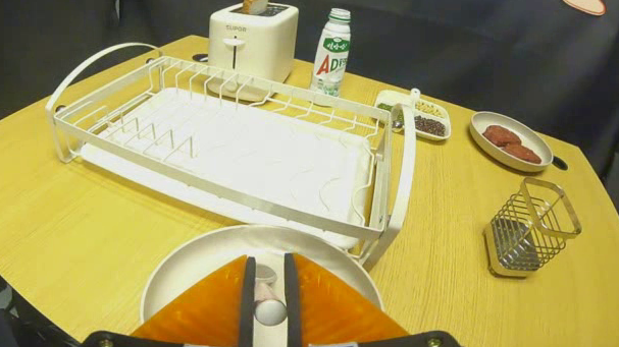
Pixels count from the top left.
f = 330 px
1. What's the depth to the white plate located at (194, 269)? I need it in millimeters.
258
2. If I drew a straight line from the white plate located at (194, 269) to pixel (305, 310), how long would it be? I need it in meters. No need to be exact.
0.18
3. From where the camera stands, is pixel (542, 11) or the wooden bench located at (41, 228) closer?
wooden bench located at (41, 228)
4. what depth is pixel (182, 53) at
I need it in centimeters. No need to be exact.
73
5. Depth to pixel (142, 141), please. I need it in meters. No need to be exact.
0.42
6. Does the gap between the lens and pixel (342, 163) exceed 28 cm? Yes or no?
Yes
